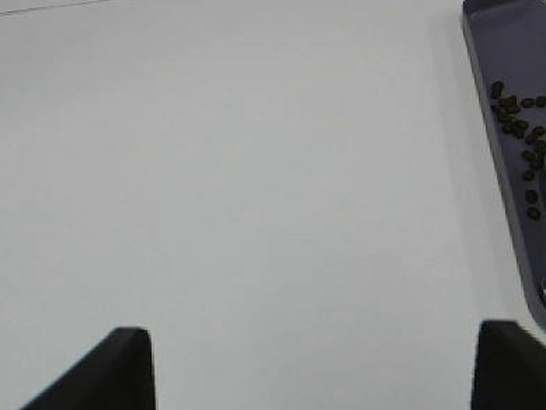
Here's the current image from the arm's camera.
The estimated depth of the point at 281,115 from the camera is 55 centimeters.
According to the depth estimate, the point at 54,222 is 51 centimeters from the camera.
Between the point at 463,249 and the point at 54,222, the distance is 29 centimeters.
